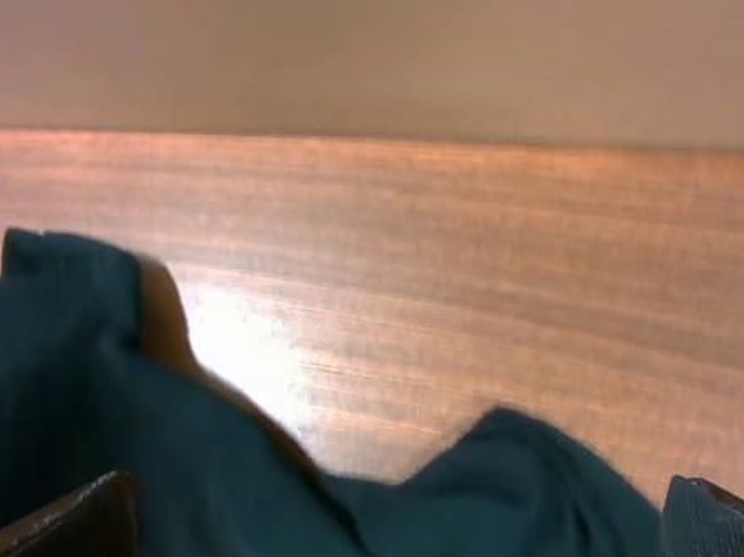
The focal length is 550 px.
Measured along the approach axis, the fingertips are short of the dark cloth located at (27, 406) by 201 mm.
Relative to the end effector, the dark cloth located at (27, 406) falls on the left.
